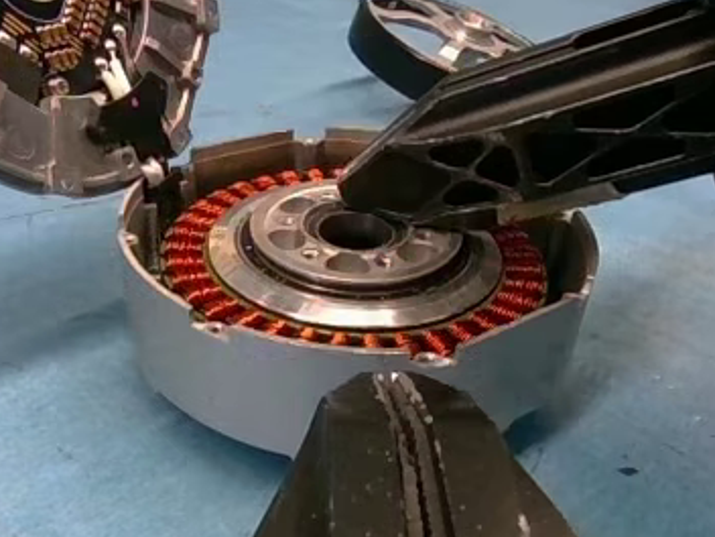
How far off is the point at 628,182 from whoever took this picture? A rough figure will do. 14 cm.
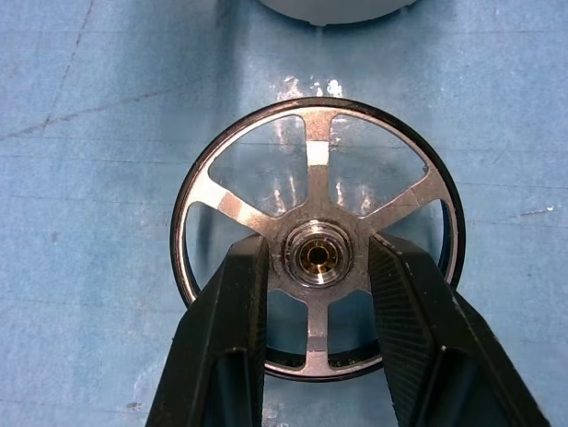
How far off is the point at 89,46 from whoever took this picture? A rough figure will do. 15 cm.
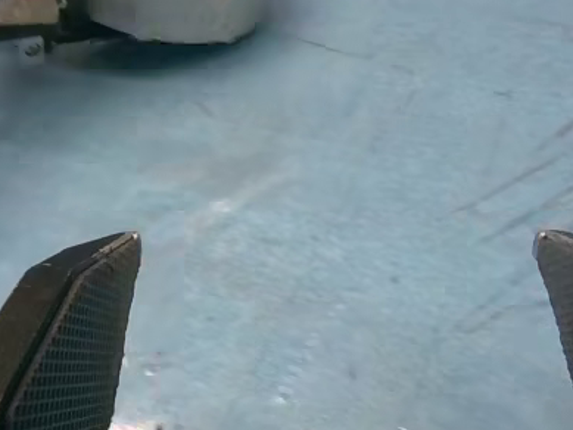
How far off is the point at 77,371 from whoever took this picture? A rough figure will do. 8 cm.
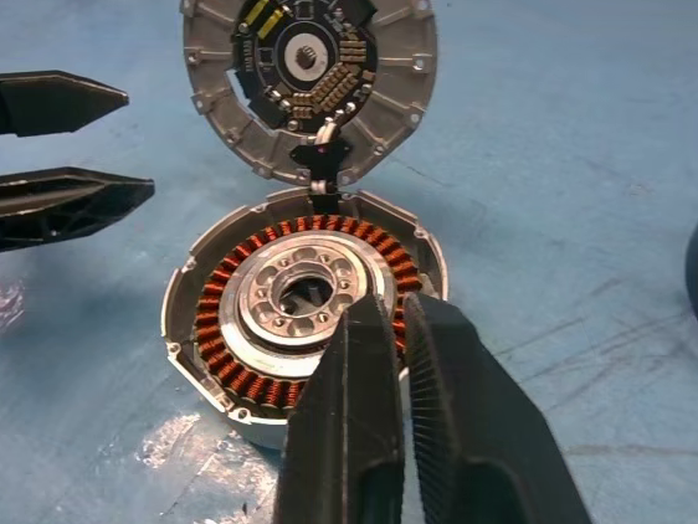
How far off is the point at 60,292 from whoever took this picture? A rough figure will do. 22 cm.
